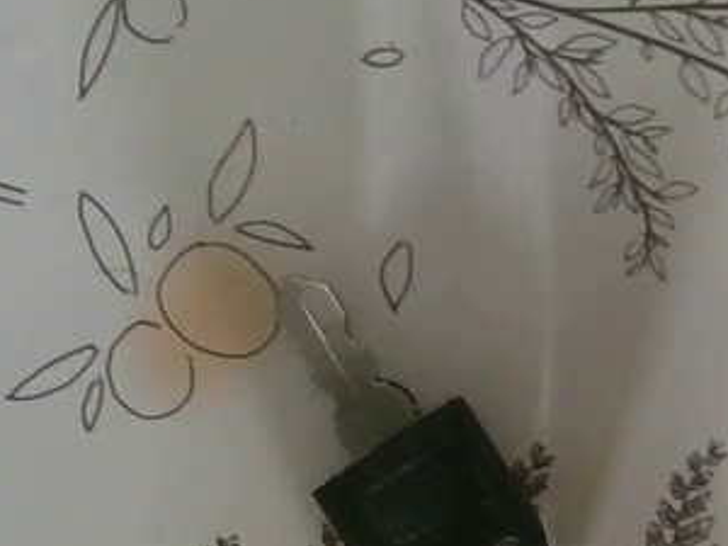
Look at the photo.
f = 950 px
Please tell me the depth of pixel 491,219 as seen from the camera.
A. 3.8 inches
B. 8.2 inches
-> A
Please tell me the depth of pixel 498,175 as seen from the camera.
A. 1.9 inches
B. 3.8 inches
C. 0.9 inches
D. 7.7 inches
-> B
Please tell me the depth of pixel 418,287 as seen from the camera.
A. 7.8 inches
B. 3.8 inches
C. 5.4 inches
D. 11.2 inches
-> B
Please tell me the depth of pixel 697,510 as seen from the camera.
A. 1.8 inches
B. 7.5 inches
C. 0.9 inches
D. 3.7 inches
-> D
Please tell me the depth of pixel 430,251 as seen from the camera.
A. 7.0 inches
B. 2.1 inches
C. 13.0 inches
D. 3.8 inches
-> D
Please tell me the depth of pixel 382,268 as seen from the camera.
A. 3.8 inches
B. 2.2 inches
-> A
